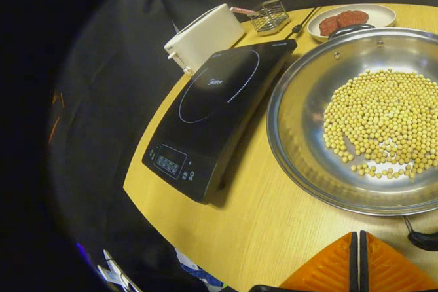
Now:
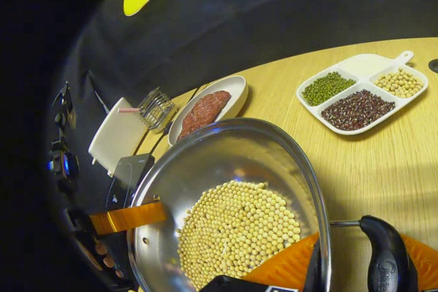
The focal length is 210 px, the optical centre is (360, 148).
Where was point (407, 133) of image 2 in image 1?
out of view
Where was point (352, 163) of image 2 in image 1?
out of view
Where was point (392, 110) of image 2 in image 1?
out of view
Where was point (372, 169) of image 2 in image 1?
out of view
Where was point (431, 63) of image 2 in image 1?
out of view
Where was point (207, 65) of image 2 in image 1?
out of view
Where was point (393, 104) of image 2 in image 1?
out of view
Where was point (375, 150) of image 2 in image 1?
out of view
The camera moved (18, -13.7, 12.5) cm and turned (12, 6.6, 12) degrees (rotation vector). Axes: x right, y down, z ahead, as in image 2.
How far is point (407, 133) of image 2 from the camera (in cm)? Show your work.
Same point in image 1: out of view, so can't triangulate
Estimated depth ≈ 23.5 cm
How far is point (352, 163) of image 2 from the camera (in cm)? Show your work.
Same point in image 1: out of view, so can't triangulate
Estimated depth ≈ 22.3 cm
